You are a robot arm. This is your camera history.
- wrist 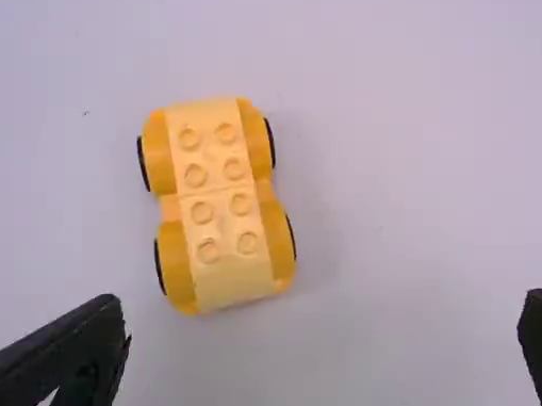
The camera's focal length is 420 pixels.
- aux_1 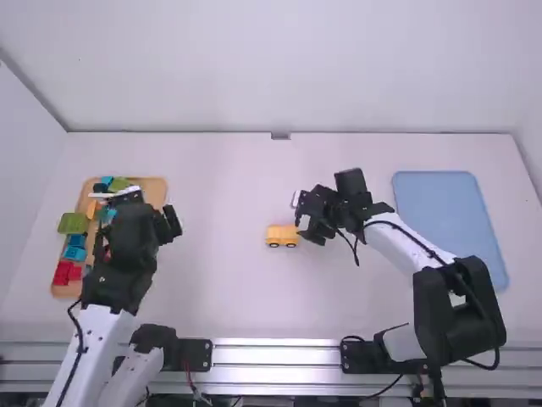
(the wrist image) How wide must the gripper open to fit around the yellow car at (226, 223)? Approx. 5.0 cm
